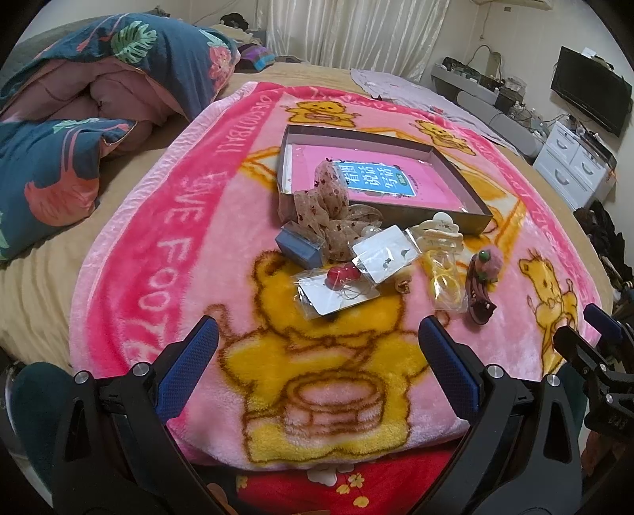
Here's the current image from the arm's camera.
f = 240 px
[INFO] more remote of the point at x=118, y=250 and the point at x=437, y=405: the point at x=118, y=250
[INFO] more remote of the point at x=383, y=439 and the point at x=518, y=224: the point at x=518, y=224
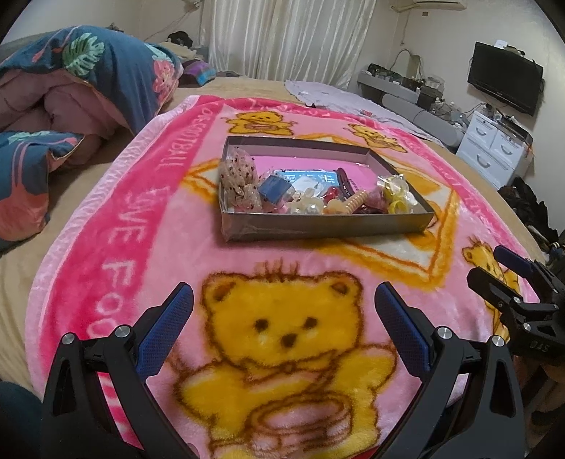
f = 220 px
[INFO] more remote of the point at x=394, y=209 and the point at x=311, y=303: the point at x=394, y=209
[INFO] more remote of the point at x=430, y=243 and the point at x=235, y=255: the point at x=430, y=243
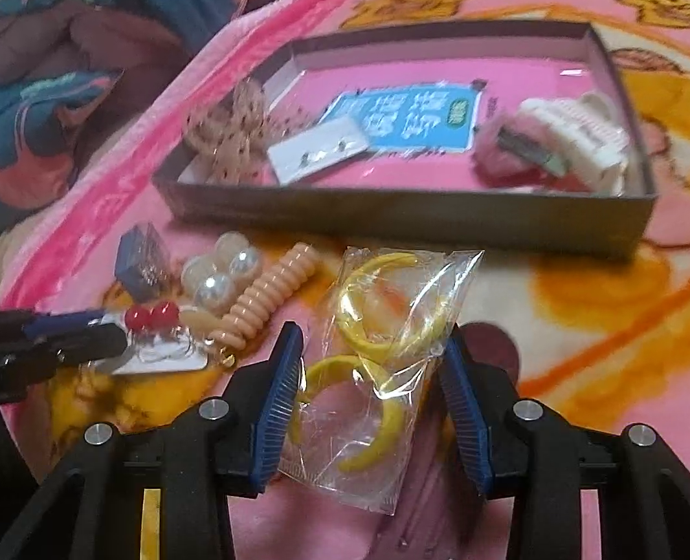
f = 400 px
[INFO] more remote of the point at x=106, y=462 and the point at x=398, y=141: the point at x=398, y=141
